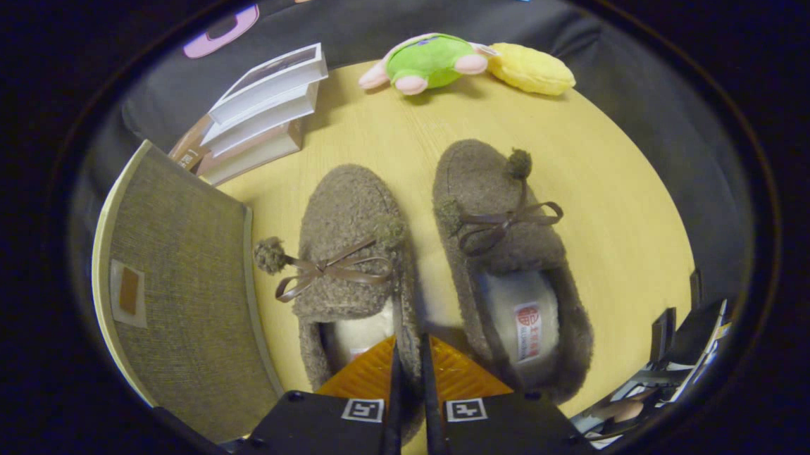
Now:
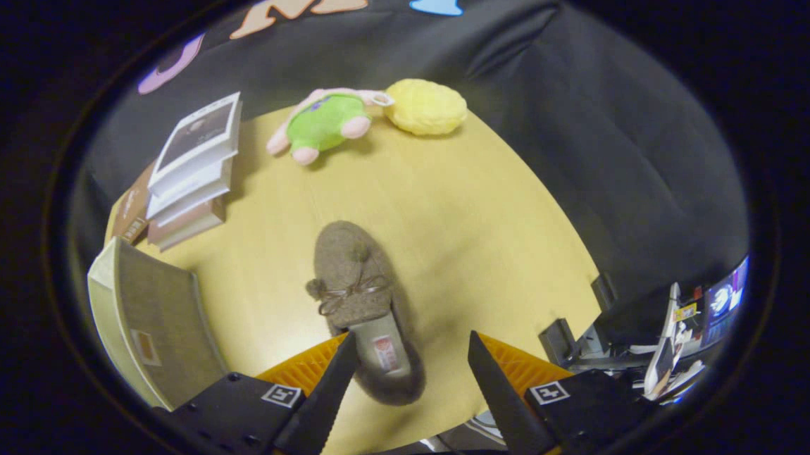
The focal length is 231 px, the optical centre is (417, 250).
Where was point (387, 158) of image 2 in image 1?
[500, 105]
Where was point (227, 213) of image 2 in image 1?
[306, 141]
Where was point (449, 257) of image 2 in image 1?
[584, 214]
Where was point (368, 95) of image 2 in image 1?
[473, 44]
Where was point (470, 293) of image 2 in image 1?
[606, 260]
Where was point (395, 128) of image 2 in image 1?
[501, 82]
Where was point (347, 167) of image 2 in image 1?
[457, 106]
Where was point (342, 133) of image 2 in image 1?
[456, 68]
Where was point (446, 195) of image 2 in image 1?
[571, 149]
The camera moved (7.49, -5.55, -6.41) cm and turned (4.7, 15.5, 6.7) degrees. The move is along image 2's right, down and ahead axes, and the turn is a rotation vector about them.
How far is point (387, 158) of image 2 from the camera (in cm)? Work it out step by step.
Match in image 1: (500, 105)
Lens distortion: too large to triangulate
Depth ≈ 37.3 cm
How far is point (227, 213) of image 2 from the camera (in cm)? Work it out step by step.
Match in image 1: (306, 141)
Lens distortion: too large to triangulate
Depth ≈ 27.7 cm
